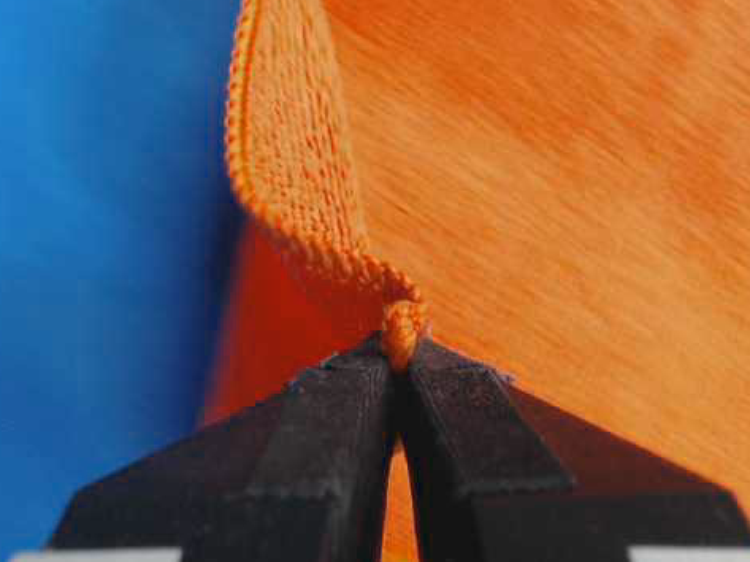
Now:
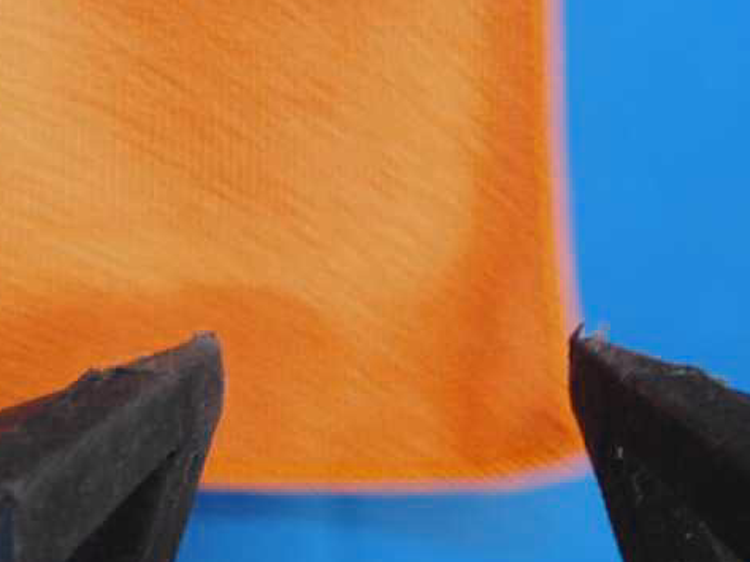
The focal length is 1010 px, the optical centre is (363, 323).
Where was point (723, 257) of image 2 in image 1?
out of view
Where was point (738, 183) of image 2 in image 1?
out of view
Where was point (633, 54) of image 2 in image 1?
out of view
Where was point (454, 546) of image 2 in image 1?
out of view
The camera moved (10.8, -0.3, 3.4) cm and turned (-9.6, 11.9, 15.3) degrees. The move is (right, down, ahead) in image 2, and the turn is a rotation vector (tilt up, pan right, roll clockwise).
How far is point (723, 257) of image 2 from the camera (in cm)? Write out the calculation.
Same point in image 1: out of view, so can't triangulate
Estimated depth ≈ 25.3 cm
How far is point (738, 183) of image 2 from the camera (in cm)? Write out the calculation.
Same point in image 1: out of view, so can't triangulate
Estimated depth ≈ 25.6 cm
